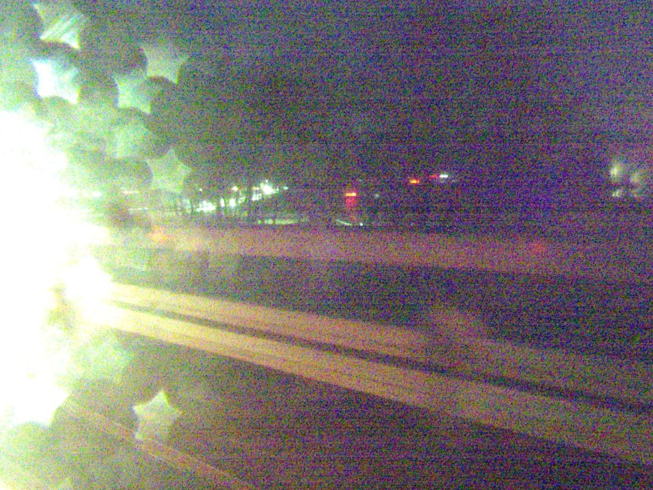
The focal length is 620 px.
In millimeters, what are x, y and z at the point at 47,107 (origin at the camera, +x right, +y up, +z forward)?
(-12810, 6109, 28677)

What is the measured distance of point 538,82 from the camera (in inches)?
1010

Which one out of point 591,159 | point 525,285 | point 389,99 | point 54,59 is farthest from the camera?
point 389,99

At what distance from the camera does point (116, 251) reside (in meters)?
5.49

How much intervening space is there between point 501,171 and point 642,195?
16.4m

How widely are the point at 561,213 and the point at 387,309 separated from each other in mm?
8609

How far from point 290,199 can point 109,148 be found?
9394 mm

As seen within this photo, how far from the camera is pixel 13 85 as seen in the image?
30.2 m

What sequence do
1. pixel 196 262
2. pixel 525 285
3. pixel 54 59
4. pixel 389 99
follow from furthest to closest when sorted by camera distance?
1. pixel 389 99
2. pixel 54 59
3. pixel 196 262
4. pixel 525 285

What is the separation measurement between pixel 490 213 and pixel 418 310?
213 inches

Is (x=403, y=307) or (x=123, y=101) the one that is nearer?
(x=403, y=307)

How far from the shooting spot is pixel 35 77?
3148cm

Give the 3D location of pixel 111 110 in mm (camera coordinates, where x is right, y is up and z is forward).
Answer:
(-9686, 5864, 27995)

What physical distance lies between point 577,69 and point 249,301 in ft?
55.0

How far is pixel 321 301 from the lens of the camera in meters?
29.0

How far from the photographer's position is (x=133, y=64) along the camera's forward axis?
31.1m

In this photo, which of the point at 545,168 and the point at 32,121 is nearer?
the point at 545,168

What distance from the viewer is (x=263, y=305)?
28.0 meters

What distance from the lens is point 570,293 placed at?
8.89 ft

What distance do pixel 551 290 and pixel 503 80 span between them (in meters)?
27.0

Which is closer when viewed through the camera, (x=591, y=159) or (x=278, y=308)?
(x=591, y=159)

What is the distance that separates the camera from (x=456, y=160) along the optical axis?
28661 millimetres

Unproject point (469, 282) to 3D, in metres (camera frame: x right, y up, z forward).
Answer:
(0.71, -0.18, 3.10)
